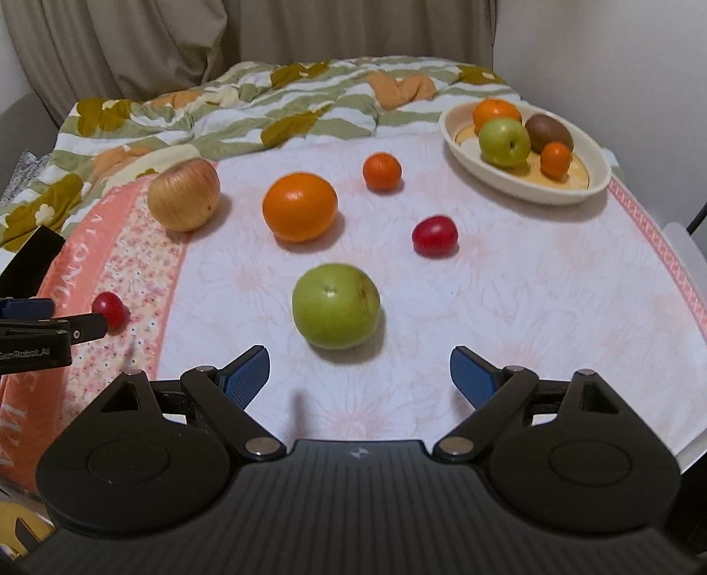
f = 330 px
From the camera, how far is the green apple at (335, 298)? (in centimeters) 17.9 cm.
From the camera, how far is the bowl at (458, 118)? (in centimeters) 35.1 cm.
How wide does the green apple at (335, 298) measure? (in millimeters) 51 mm.
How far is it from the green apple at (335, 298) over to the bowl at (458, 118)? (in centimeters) 29.3 cm.
